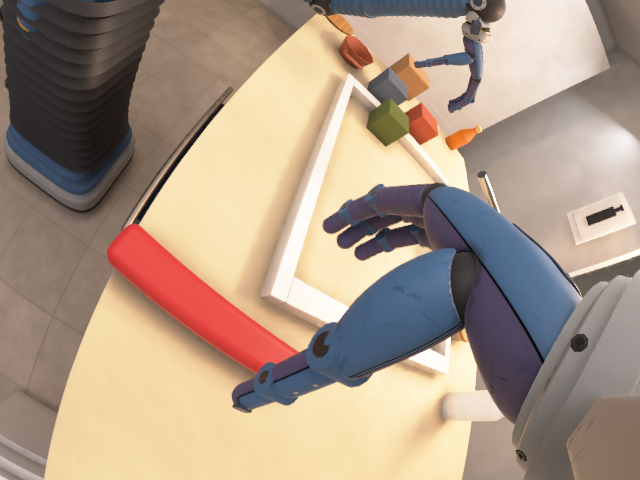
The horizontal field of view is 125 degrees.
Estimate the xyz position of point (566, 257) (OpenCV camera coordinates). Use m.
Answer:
(1.540, 0.109, 1.380)

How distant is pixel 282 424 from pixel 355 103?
741 mm

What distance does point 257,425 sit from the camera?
322mm

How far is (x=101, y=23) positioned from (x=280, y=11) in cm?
258.0

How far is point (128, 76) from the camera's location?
63.9 cm

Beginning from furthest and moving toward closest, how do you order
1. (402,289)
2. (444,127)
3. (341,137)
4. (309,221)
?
(444,127)
(341,137)
(309,221)
(402,289)

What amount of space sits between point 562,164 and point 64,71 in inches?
107.13

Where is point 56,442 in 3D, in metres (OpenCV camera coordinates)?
(-0.274, 0.210, 0.162)

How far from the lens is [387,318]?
8.6 centimetres

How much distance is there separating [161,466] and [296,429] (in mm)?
193

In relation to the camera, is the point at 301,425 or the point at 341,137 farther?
the point at 341,137

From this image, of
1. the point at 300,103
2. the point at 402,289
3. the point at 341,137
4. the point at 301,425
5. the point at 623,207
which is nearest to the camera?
the point at 402,289

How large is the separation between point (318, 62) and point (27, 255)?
1.24 meters

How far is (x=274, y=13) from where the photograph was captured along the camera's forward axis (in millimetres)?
2249

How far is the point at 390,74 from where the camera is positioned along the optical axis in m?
0.75

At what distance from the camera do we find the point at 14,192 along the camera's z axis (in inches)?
28.30

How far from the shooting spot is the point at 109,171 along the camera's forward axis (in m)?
0.93

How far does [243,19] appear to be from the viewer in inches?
76.13

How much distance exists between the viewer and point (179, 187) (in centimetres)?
35.4

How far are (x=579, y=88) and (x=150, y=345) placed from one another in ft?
10.74

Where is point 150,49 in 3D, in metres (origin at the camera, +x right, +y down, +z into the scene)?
(-1.025, -1.152, 1.306)

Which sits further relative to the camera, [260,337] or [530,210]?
[530,210]

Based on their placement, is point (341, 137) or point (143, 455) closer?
point (143, 455)
